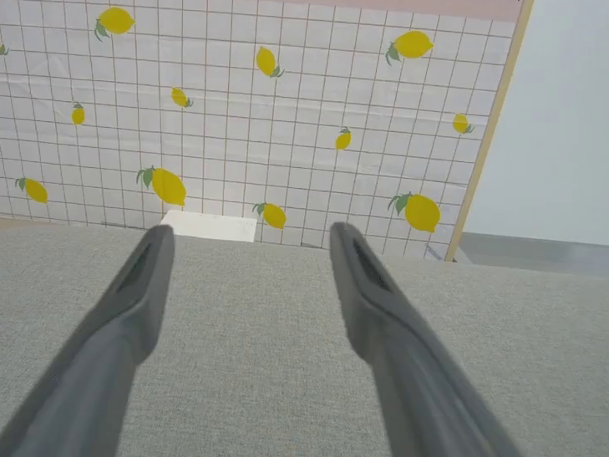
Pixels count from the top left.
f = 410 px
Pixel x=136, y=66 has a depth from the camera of 78 cm.
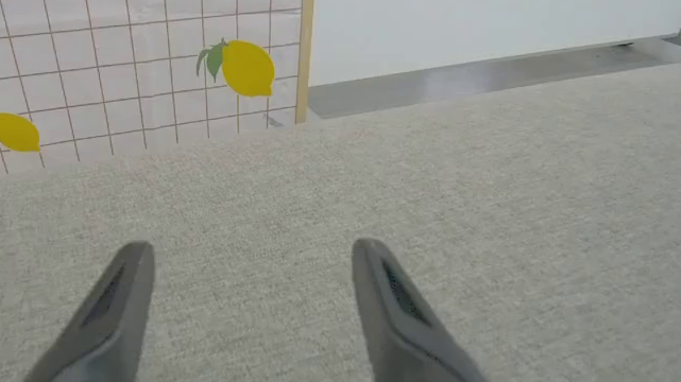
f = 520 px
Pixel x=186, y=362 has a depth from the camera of 13 cm.
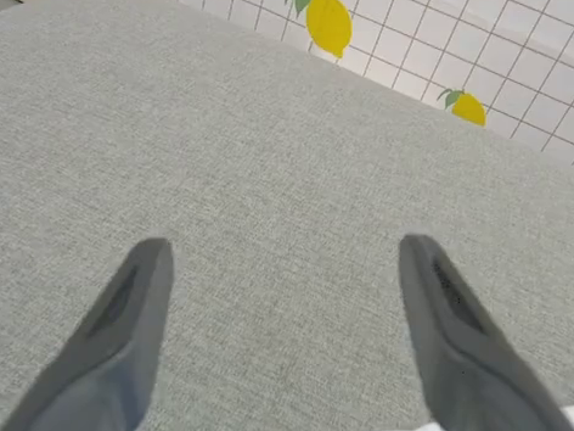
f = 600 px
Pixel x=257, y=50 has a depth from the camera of 42 cm.
